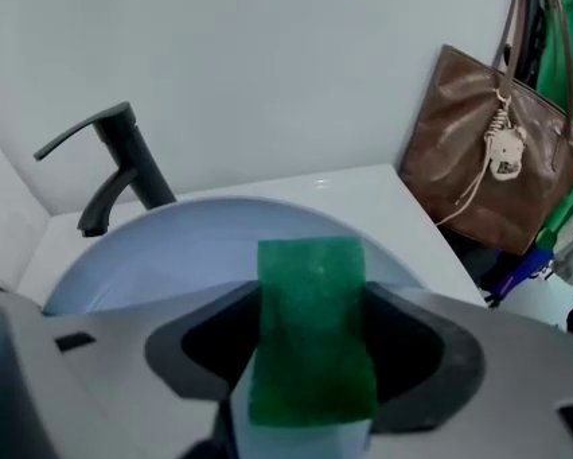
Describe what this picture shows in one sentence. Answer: A gripper holds a green block-like object in front of a round basin with a black faucet, while a handbag hangs off to the right.
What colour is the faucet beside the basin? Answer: The faucet is black.
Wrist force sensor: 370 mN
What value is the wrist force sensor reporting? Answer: The wrist force sensor is reporting 370 mN.
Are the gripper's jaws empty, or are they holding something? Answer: Holding something
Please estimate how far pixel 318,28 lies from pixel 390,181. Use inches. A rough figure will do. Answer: About 10 in.
